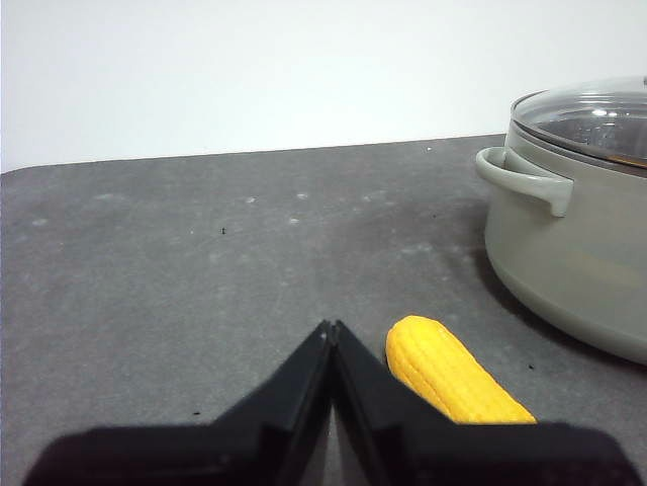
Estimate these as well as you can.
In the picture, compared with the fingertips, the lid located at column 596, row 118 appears higher.
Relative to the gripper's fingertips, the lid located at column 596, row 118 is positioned 23.1 centimetres to the right, 3.3 centimetres up and 29.9 centimetres forward.
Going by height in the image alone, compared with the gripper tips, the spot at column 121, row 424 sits lower.
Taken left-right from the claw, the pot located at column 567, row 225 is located 14.7 centimetres to the right.
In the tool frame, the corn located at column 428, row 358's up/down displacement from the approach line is 8.2 centimetres down.
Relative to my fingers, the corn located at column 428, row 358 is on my right.
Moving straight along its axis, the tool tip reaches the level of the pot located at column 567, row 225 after 15.7 centimetres.
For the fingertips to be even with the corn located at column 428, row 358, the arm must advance 10.9 centimetres.
